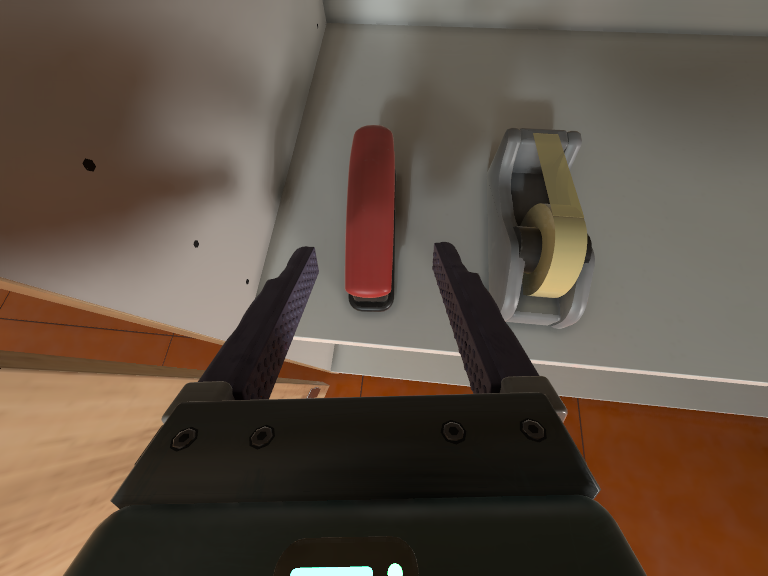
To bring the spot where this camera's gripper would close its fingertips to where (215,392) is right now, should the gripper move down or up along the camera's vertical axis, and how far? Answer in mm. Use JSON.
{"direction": "down", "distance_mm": 45}

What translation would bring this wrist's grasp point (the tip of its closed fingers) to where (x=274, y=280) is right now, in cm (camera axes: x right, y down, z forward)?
(-4.4, 1.4, -3.8)

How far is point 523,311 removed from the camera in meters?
0.21

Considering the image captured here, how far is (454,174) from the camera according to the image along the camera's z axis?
0.28m

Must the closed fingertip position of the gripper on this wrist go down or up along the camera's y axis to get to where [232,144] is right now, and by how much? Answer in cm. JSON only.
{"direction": "up", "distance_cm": 8.1}

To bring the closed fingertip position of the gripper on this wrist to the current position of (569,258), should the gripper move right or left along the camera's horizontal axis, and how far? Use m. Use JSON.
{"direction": "right", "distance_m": 0.120}

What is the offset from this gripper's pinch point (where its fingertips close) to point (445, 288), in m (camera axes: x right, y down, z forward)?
(0.034, 0.018, -0.033)

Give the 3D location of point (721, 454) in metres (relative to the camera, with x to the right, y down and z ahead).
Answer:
(0.685, 0.338, 0.581)

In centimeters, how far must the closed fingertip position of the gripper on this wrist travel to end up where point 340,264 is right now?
9.2

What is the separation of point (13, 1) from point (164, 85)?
5.6 cm

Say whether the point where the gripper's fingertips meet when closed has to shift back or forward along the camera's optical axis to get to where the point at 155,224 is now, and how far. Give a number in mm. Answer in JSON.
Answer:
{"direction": "back", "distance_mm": 25}

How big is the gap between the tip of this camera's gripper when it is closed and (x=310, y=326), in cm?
10.0

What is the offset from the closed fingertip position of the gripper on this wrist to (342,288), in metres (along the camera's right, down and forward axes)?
(-0.030, 0.018, 0.078)

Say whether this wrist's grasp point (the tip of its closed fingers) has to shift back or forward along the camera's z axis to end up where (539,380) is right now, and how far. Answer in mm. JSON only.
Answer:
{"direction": "back", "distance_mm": 92}

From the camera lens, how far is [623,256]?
24.8 centimetres

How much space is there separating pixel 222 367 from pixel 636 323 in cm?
28.8

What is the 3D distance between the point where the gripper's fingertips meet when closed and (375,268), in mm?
34

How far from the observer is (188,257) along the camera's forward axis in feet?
0.55

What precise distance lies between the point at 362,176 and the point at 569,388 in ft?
1.84

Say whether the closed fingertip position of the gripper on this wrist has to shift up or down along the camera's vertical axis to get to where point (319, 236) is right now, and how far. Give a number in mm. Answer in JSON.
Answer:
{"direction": "up", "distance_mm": 29}
